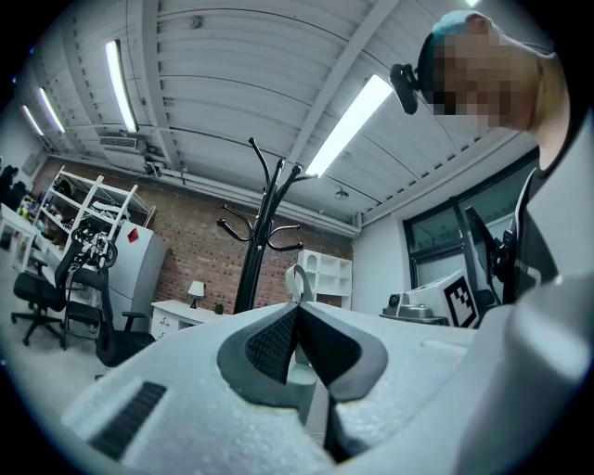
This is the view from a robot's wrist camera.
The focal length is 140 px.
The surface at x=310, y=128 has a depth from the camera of 4.1 feet.
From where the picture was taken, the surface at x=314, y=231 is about 9.0 feet away.
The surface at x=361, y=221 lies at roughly 9.0 feet from the camera.
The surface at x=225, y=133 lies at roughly 4.9 feet from the camera.
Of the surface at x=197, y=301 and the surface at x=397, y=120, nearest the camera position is the surface at x=397, y=120.
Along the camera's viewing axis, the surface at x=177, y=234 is 6.0 feet out.
